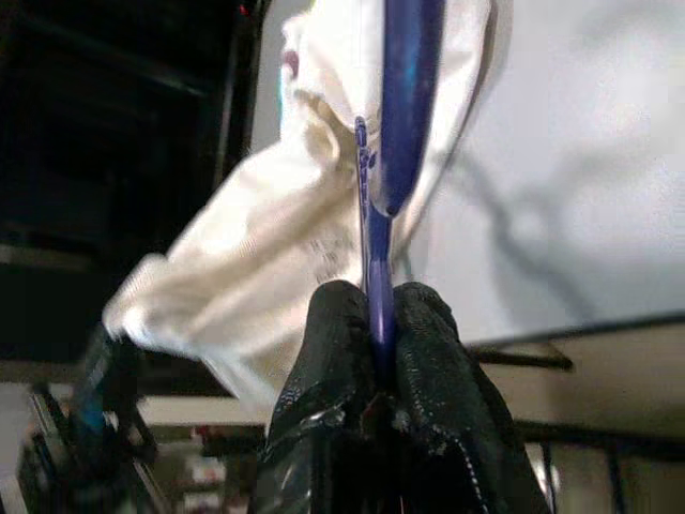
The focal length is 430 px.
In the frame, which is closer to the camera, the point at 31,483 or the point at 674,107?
the point at 674,107

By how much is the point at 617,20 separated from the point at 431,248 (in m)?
0.11

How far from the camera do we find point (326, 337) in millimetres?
74

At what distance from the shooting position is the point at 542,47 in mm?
173

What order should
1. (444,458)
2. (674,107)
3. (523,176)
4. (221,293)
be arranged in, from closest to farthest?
(444,458), (674,107), (523,176), (221,293)

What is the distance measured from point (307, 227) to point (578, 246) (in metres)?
0.15

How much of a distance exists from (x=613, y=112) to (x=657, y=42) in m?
0.02

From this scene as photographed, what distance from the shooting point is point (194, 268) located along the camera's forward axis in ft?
0.76

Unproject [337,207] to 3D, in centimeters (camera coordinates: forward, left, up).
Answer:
(26.1, 0.3, 2.6)

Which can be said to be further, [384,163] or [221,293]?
[221,293]

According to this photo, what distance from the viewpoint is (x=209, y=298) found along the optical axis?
234 millimetres

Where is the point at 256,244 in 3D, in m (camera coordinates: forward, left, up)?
(0.241, 0.048, 0.003)

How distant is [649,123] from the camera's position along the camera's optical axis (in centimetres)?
13.0

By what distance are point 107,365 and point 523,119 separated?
230mm

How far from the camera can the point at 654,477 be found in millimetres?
805

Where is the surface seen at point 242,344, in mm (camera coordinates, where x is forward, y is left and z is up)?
(223, 52, -48)

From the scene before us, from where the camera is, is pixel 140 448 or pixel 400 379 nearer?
pixel 400 379

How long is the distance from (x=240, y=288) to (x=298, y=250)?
0.131 ft

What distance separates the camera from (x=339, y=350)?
7.0 centimetres

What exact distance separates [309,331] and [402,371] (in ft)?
0.06

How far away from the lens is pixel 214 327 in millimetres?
226

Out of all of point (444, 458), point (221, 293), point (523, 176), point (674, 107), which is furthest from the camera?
point (221, 293)

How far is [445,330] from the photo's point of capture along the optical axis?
7.4 cm
